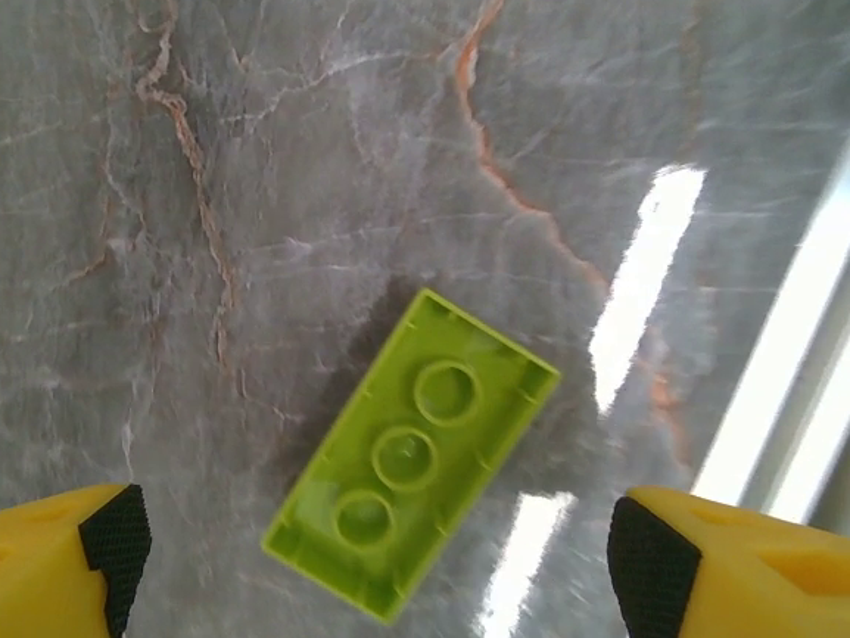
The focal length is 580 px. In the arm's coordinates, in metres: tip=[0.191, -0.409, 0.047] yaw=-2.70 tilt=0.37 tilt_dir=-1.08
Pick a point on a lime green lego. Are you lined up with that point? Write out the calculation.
Lime green lego: pixel (452, 392)
Where the gripper would land: (382, 456)
Error right in the image ≈ 0.014 m
Error up in the image ≈ 0.013 m
Image right, in the arm's axes = (cos(yaw), sin(yaw)) = (cos(-2.70), sin(-2.70)) = (-0.904, -0.427)
Image up, in the arm's axes = (-sin(yaw), cos(yaw)) = (0.427, -0.904)
Move = error right × image right + error up × image up = 0.014 × (-0.904, -0.427) + 0.013 × (0.427, -0.904) = (-0.007, -0.018) m
Target = tip + move = (0.191, -0.409) + (-0.007, -0.018) = (0.184, -0.427) m
Length of the move = √((-0.007)² + (-0.018)²) = 0.019 m
Lined up (within 0.02 m)? 0.019 < 0.02, so yes
